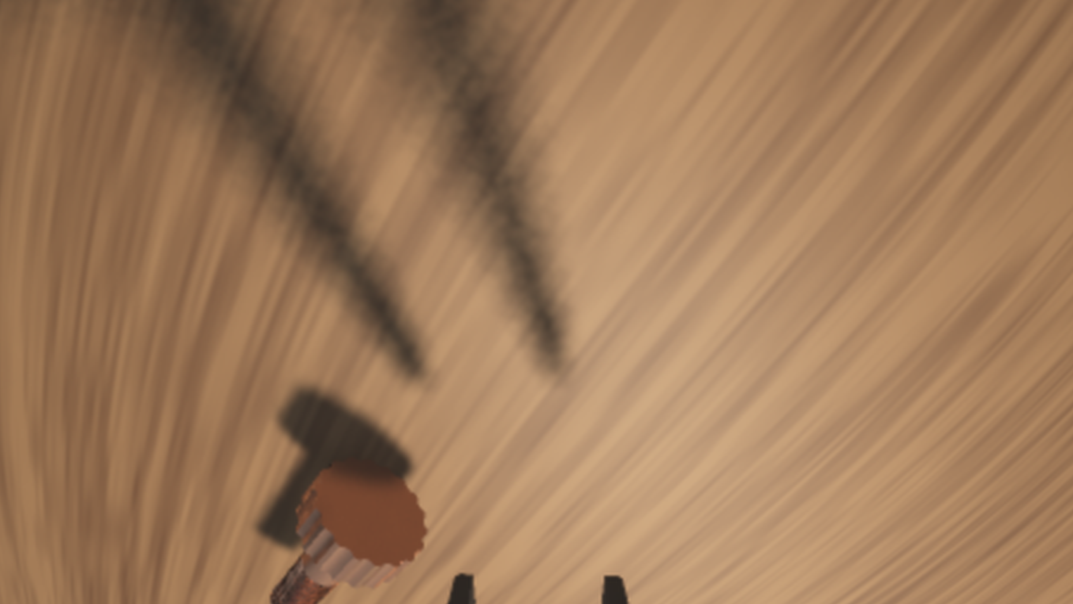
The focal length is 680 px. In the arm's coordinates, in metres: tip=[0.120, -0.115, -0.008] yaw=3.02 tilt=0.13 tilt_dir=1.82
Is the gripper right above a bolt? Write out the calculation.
Bolt: pixel (349, 534)
Where the gripper would land: (532, 460)
Gap right in the image ≈ -0.041 m
Gap up in the image ≈ 0.002 m
Image right, in the arm's axes = (cos(yaw), sin(yaw)) = (cos(3.02), sin(3.02)) = (-0.993, 0.121)
Image up, in the arm's axes = (-sin(yaw), cos(yaw)) = (-0.121, -0.993)
Move = gap right × image right + gap up × image up = -0.041 × (-0.993, 0.121) + 0.002 × (-0.121, -0.993) = (0.040, -0.007) m
New position = tip + move = (0.120, -0.115) + (0.040, -0.007) = (0.160, -0.122) m
Distance to move = √(0.040² + (-0.007)²) = 0.041 m
Lined up (within 0.02 m)? 0.041 ≥ 0.02, so no
